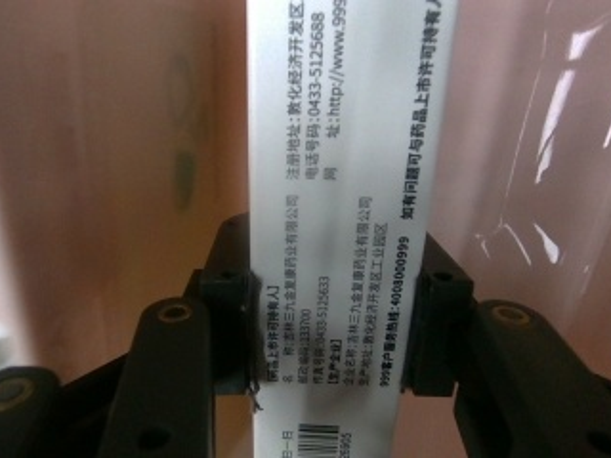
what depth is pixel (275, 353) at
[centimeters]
About 8.2 centimeters
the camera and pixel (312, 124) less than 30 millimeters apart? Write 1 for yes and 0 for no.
0
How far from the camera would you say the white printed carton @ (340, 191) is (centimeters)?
About 7.1 centimeters
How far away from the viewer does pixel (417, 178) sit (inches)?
About 2.8 inches
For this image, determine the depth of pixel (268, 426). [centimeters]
About 8.8 centimeters
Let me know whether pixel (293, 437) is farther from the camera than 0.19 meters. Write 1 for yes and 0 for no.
0
